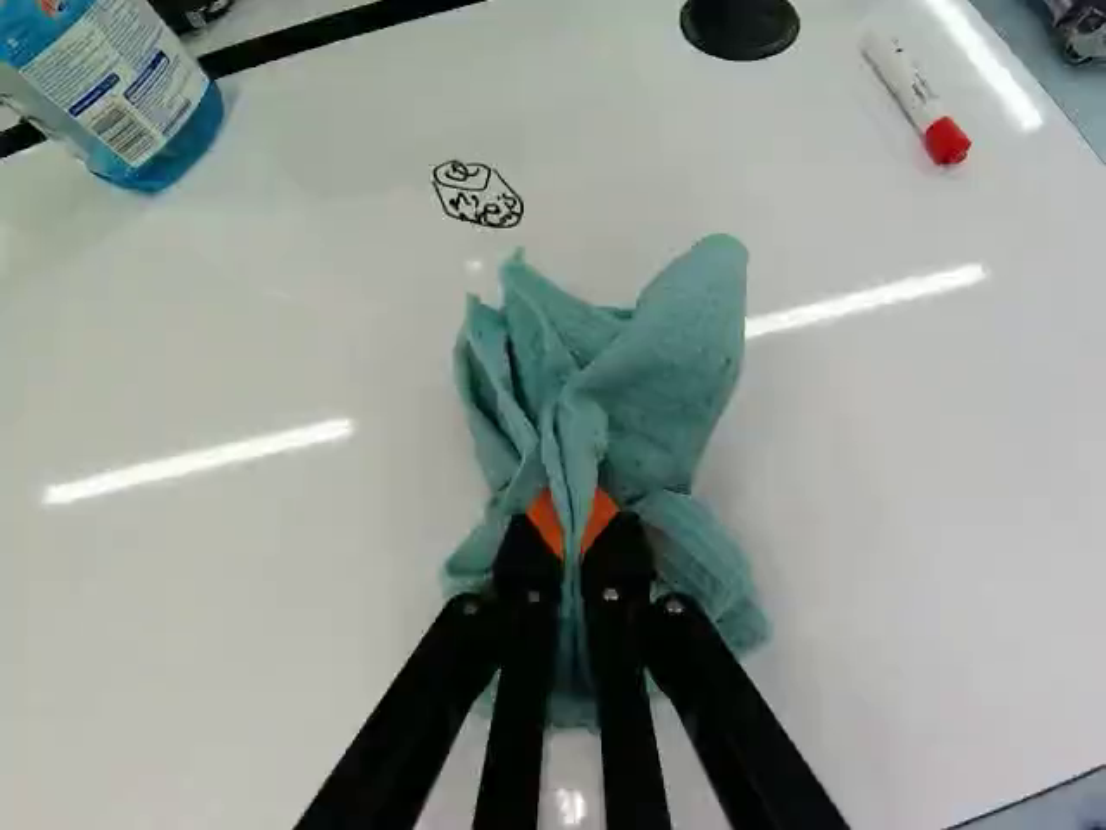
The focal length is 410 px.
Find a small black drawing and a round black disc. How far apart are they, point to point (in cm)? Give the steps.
Small black drawing: pixel (479, 196), depth ≈ 28.0 cm
Round black disc: pixel (740, 26), depth ≈ 30.4 cm
Gap across the image ≈ 24.2 cm
Depth gap = 30.4 - 28.0 = 2.4 cm
Straight-line distance = √(gap across the image² + depth gap²) = √(24.2² + 2.4²) = 24.3 cm
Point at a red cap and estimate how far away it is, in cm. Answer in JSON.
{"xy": [946, 142], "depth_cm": 25.2}
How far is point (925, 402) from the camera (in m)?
0.223
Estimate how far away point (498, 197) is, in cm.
27.9
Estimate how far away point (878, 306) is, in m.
0.240
